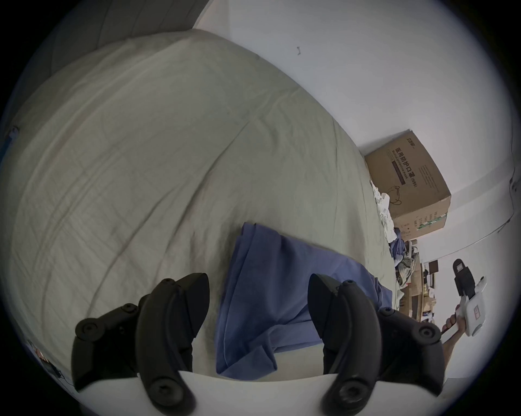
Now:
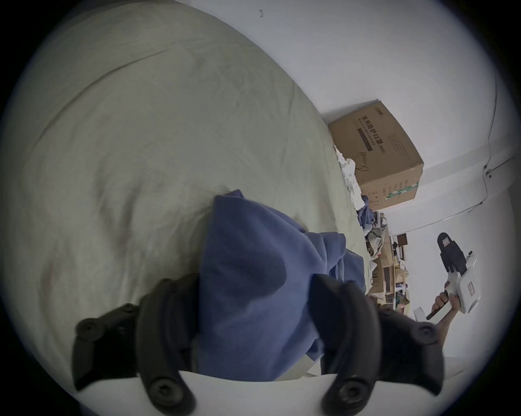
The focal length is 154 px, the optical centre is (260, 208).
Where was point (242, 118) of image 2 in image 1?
[310, 191]
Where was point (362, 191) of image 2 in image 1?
[395, 224]
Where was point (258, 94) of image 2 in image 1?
[315, 157]
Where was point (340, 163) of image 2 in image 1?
[376, 199]
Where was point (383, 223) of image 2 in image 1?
[415, 251]
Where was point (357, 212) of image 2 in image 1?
[389, 244]
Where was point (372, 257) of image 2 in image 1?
[401, 286]
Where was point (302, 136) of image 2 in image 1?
[346, 187]
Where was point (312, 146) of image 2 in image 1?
[354, 193]
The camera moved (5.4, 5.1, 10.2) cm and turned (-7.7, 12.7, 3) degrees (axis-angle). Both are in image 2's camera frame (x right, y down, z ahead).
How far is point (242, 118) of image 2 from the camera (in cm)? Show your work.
Match in image 1: (310, 191)
Lens distortion: too large to triangulate
Estimated depth ≈ 19.4 cm
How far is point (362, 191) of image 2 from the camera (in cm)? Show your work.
Match in image 1: (395, 224)
Lens distortion: too large to triangulate
Estimated depth ≈ 80.7 cm
